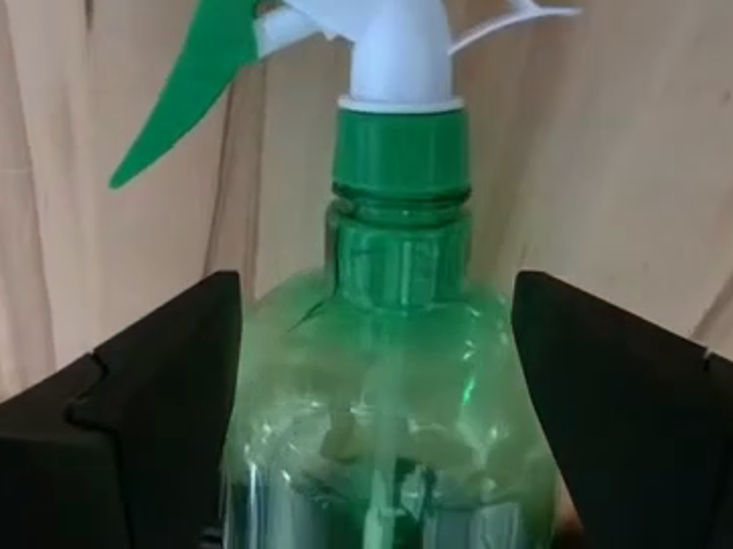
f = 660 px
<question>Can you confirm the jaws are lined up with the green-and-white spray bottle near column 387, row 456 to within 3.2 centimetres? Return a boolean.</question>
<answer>False</answer>
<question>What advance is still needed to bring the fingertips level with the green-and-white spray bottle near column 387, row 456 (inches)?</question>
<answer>The forward distance from the fingertips along the approach axis to the green-and-white spray bottle near column 387, row 456 is 0.6 inches.</answer>
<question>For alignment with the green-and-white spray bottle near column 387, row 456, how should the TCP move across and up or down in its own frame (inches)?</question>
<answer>To center the green-and-white spray bottle near column 387, row 456 on the tool axis, the gripper moves 0.1 inches right and 1.8 inches down.</answer>
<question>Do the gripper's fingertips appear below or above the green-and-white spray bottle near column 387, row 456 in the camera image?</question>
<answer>The gripper's fingertips appear above the green-and-white spray bottle near column 387, row 456 in the camera image.</answer>
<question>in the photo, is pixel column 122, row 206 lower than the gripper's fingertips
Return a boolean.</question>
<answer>False.</answer>
